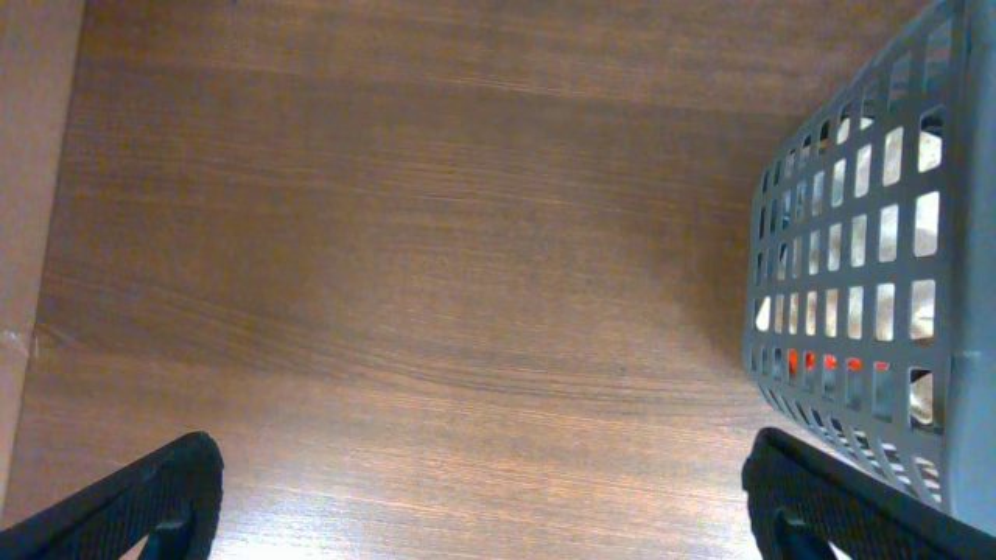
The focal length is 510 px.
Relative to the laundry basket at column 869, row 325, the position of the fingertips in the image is lower.
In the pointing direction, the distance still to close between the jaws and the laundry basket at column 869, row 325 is 120 millimetres.
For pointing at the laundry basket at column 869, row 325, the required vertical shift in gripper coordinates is down.
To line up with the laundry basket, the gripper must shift right.
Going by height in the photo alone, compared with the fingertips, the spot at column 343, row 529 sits lower.
